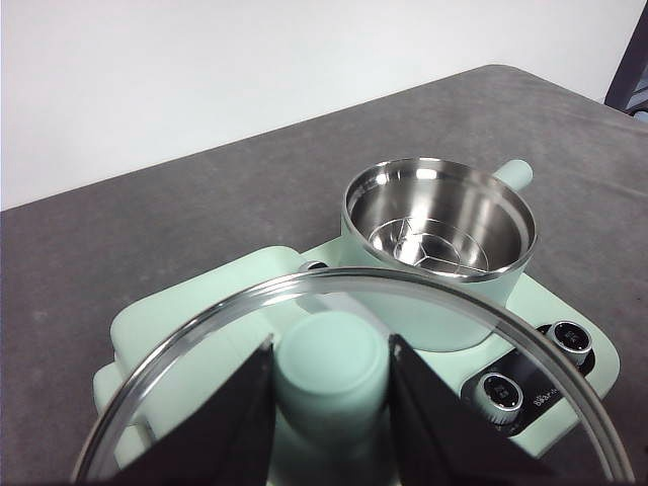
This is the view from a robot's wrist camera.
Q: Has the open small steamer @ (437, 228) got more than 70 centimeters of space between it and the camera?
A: No.
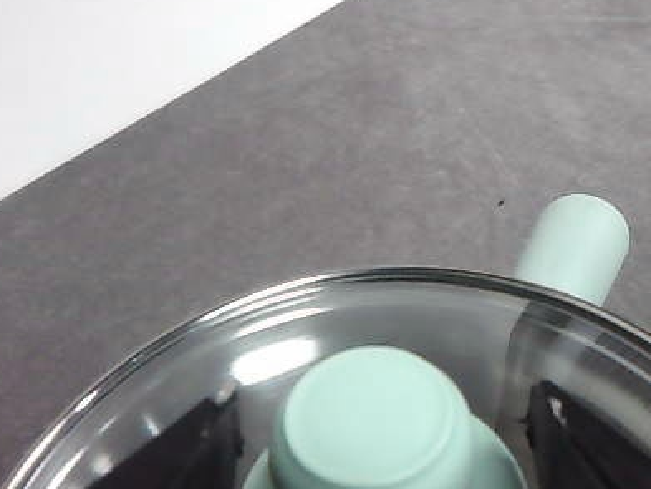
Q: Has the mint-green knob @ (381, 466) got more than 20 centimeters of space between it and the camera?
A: No.
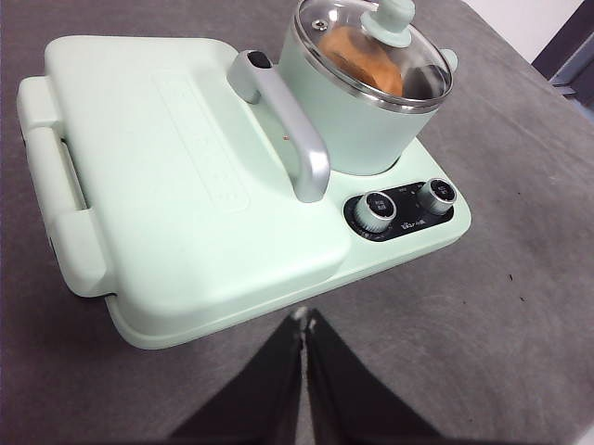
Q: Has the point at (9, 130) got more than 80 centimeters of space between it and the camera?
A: No.
